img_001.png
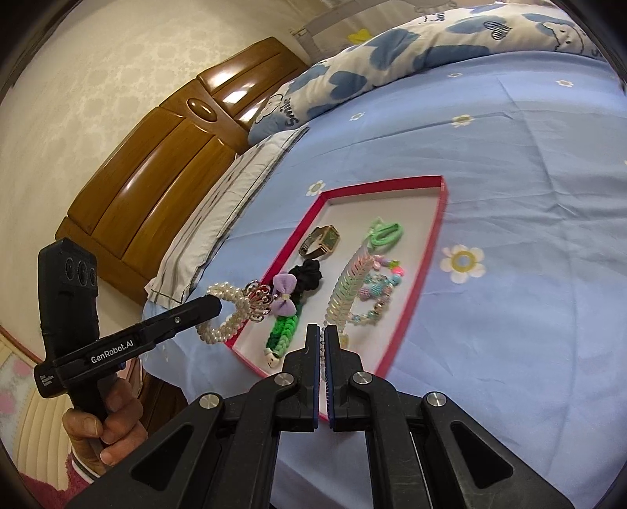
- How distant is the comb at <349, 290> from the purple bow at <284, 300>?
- 13 cm
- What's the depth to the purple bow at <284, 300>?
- 27 cm
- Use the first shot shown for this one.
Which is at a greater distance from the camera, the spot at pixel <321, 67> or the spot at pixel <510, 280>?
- the spot at pixel <321, 67>
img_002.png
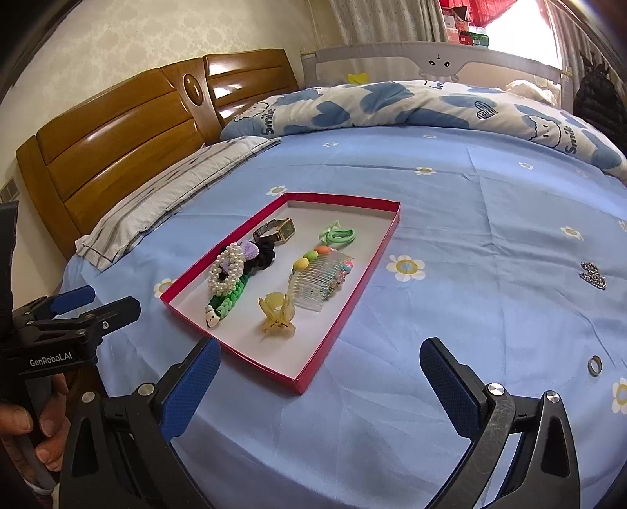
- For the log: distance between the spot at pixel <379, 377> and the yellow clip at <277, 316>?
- 10 cm
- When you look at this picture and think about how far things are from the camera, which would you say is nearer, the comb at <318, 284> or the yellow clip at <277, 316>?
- the yellow clip
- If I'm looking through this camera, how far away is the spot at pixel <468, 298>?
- 22 cm
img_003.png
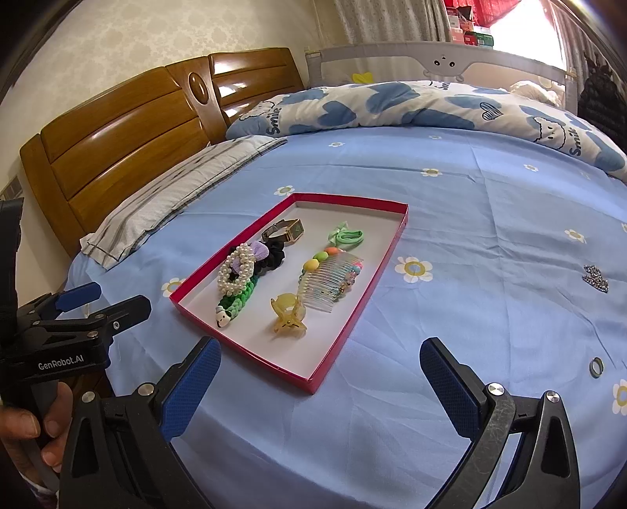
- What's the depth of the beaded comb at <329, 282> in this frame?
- 26 cm
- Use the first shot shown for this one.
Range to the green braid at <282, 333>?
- 27 cm
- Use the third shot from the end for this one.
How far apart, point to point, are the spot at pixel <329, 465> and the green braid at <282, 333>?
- 16 cm
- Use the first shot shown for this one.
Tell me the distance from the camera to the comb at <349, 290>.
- 16 cm
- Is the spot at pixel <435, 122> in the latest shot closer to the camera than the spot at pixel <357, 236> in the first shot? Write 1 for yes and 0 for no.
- 0
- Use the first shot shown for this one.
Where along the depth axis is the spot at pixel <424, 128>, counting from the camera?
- 37 cm
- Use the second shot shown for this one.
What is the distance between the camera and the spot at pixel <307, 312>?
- 24 cm
